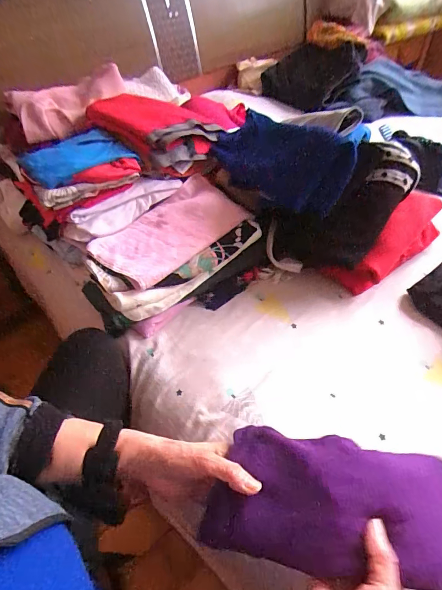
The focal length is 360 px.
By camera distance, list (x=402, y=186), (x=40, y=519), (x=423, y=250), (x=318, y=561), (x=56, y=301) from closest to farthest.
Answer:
(x=40, y=519)
(x=318, y=561)
(x=402, y=186)
(x=423, y=250)
(x=56, y=301)

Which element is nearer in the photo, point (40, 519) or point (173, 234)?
point (40, 519)

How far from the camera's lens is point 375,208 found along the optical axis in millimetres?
687

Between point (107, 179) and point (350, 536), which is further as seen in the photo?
point (107, 179)

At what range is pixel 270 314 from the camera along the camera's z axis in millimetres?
684

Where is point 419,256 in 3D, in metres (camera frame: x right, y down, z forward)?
(0.417, -0.081, 0.756)

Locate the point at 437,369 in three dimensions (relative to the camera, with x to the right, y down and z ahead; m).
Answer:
(0.355, 0.122, 0.589)

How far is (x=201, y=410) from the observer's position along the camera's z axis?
56.2 centimetres

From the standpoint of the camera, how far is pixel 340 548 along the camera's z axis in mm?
330

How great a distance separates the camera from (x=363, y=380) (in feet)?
1.937

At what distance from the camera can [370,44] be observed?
1395 mm

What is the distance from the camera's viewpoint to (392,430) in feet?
1.739

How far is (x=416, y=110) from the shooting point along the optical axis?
1.243 m

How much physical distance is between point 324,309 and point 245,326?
15.8 cm

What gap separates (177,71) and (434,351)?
60.27 inches

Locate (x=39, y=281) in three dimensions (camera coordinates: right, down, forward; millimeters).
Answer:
(-437, -32, 865)

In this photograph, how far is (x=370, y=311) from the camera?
2.216 feet

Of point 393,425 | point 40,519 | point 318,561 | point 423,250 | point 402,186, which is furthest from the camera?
point 423,250

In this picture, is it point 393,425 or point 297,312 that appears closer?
point 393,425

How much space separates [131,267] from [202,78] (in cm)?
130.4

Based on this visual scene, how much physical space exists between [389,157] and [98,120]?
0.622 metres

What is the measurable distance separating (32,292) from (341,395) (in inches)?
30.67

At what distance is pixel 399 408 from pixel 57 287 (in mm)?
731
